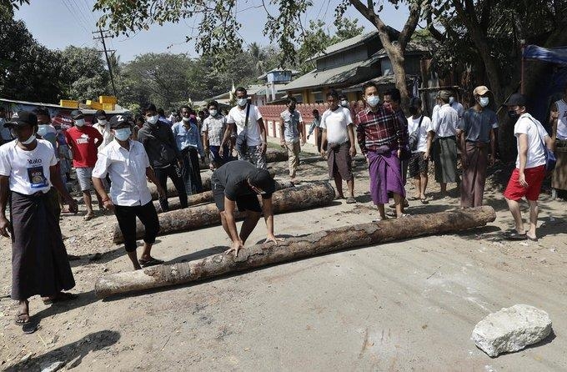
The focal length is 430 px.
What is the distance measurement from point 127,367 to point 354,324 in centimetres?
175

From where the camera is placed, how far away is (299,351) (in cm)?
317

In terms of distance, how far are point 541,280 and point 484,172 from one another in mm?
2215

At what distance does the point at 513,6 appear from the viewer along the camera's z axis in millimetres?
7969

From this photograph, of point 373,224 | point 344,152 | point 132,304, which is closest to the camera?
point 132,304

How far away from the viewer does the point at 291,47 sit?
38.0 ft

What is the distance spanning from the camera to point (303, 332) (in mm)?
3395

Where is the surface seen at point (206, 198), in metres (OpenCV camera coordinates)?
(-1.43, 0.24, 8.05)

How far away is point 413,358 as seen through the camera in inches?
117

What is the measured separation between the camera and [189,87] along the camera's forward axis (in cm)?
7038

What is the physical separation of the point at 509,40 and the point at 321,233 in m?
8.86

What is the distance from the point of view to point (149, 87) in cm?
7038

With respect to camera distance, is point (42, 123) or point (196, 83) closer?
point (42, 123)

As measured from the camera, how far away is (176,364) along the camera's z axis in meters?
3.19

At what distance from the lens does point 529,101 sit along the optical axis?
842 cm

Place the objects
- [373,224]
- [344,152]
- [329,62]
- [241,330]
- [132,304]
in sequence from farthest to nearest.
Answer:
1. [329,62]
2. [344,152]
3. [373,224]
4. [132,304]
5. [241,330]

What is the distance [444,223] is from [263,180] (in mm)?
2480

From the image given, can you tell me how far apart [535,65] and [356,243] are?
5.68 metres

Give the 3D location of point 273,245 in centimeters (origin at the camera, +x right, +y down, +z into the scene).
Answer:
(-11, 63, 460)

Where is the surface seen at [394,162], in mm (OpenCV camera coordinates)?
(1444, -308, 5613)

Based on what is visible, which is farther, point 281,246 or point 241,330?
point 281,246

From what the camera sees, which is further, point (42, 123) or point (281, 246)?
point (42, 123)

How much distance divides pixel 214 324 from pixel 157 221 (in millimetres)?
1709
